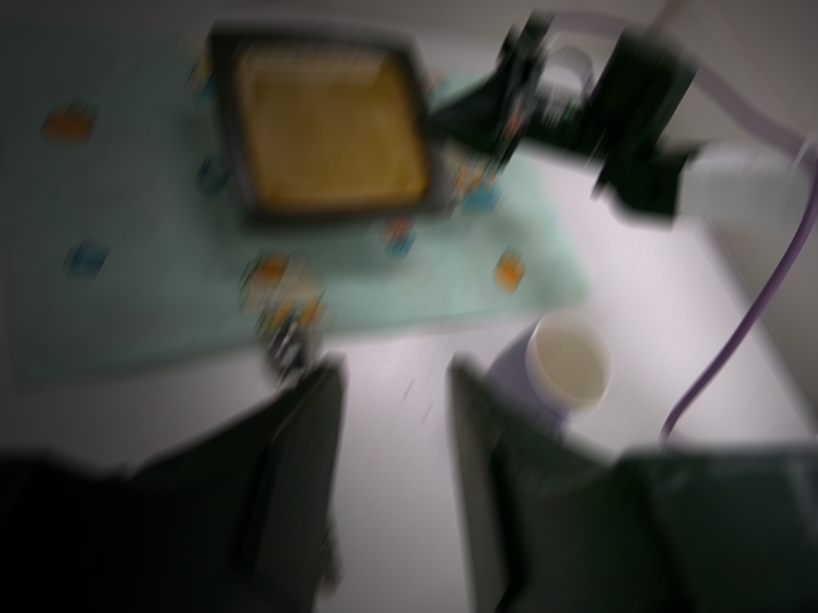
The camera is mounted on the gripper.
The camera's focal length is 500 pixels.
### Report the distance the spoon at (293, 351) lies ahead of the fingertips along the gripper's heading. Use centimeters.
15.0 cm

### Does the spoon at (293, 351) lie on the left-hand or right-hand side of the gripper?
left

